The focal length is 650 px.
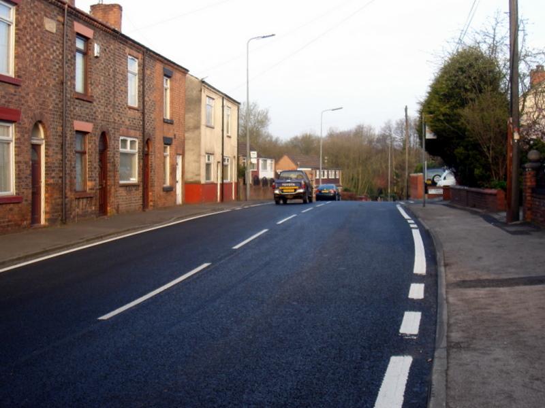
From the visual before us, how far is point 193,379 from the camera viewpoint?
5.46m

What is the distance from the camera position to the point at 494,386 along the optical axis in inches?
198

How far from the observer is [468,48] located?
25172 mm

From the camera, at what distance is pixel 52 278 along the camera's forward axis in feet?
34.2

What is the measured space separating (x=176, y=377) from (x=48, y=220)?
13814mm

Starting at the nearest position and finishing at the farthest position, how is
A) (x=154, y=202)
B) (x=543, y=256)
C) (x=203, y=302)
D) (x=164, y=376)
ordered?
(x=164, y=376)
(x=203, y=302)
(x=543, y=256)
(x=154, y=202)

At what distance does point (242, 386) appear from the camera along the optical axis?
5.26 metres

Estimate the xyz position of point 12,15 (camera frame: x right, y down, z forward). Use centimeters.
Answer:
(-655, -476, 1625)

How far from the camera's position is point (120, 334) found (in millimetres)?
6957

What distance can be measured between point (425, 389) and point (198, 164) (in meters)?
29.4

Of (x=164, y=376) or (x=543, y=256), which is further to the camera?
(x=543, y=256)

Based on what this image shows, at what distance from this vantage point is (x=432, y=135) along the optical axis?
1006 inches

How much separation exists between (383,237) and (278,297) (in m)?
6.80

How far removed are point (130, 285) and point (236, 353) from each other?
3.96 meters

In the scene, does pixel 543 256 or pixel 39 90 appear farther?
pixel 39 90

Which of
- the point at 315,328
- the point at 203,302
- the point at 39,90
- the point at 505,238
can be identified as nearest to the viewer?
the point at 315,328

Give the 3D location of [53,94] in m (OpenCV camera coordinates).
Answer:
(-6.22, -3.11, 18.33)

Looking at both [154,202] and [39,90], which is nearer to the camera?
[39,90]

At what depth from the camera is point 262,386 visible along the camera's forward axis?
5.25m

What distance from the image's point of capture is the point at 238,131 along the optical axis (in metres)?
44.0

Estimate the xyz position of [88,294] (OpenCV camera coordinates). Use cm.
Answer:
(-261, 128, 912)

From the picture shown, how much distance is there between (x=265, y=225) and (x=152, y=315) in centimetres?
1064

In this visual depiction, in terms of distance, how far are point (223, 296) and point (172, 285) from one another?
111cm
